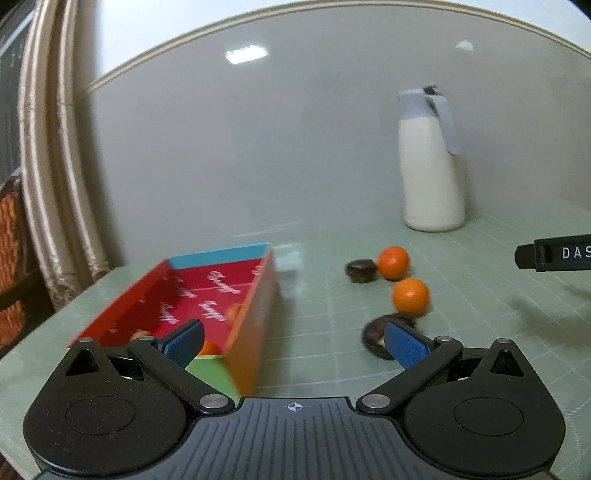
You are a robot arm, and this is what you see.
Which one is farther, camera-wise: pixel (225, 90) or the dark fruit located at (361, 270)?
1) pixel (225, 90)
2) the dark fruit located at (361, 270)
1
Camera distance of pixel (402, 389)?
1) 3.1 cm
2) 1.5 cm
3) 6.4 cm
3
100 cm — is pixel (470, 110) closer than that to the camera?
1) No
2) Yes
2
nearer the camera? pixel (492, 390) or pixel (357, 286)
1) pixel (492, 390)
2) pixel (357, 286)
1
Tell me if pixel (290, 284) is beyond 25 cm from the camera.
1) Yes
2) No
1
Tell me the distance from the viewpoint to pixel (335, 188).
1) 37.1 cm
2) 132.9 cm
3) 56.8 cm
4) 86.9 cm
3
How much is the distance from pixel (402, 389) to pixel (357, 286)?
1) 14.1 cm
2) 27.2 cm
2
